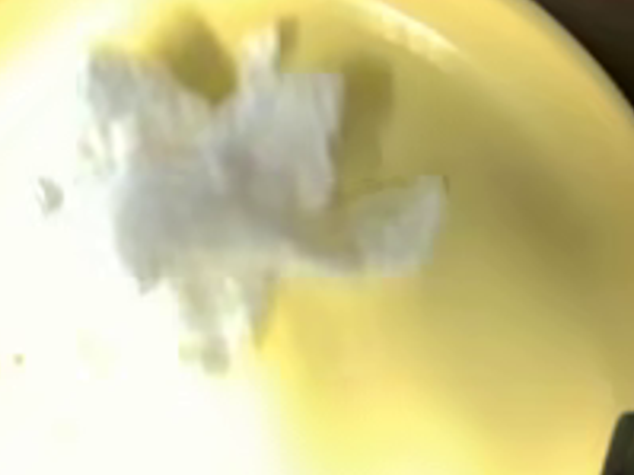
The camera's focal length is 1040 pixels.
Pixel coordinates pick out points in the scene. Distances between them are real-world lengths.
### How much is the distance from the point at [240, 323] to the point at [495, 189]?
About 6.2 cm

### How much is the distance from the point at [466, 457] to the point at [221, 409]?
About 5.0 cm

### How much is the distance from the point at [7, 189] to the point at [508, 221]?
About 10.9 cm

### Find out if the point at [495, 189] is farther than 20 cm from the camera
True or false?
True

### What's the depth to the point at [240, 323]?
About 22.4 cm

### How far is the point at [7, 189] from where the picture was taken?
About 23.0 cm

